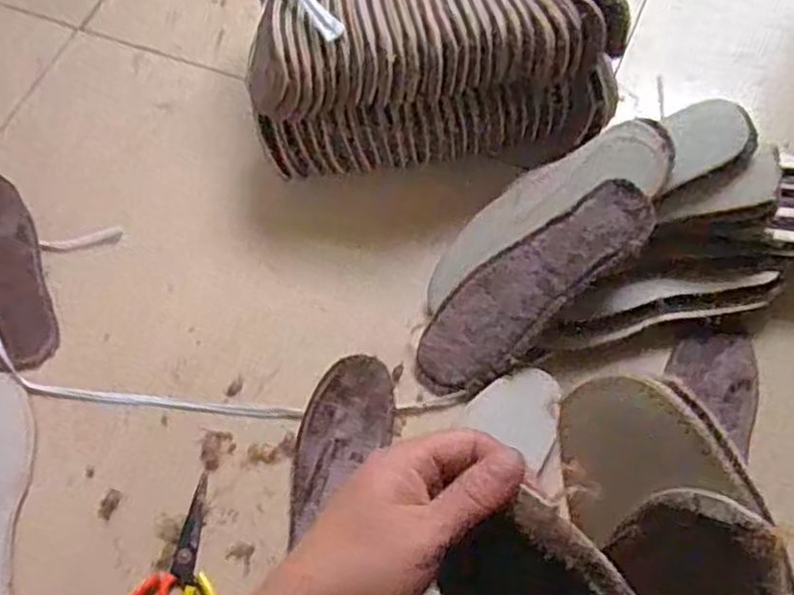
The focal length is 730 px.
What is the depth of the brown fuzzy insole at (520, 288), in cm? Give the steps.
Opposite edges: (422, 385), (636, 187)
True size ≈ 25.4 cm
Size in the image = √((636 − 422)² + (385 − 187)²) = 292 px
Distance = focal length × true size / size in the image = 730 × 25.4 / 292 = 63.5 cm
